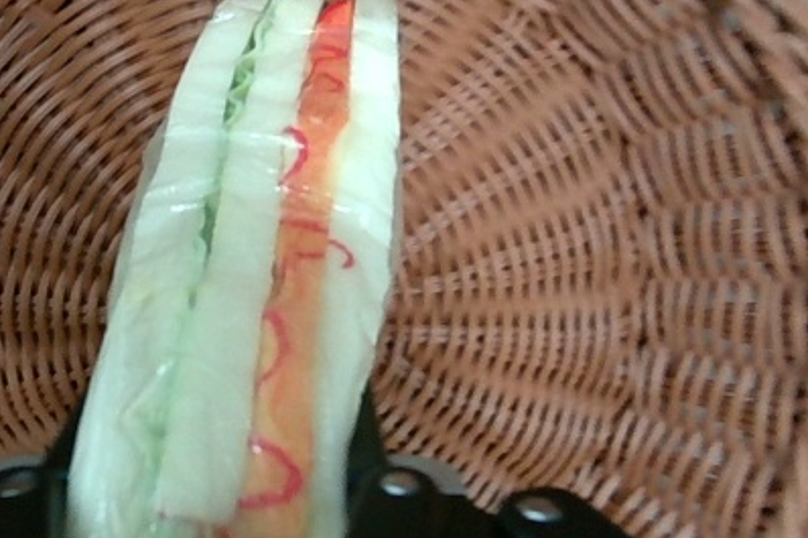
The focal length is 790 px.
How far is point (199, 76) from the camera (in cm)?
18.7
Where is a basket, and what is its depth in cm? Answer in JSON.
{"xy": [612, 175], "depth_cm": 22.5}
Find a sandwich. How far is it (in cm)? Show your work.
Pixel: (268, 256)
Endpoints: (111, 295), (376, 344)
Size in pixels = √((376 - 111)² + (344 - 295)²) = 269 px
Actual size ≈ 5.0 cm
Depth = focal length × actual size / size in pixels = 790 × 5.0 / 269 = 14.7 cm
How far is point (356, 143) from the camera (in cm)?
16.8
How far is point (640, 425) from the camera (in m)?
0.226
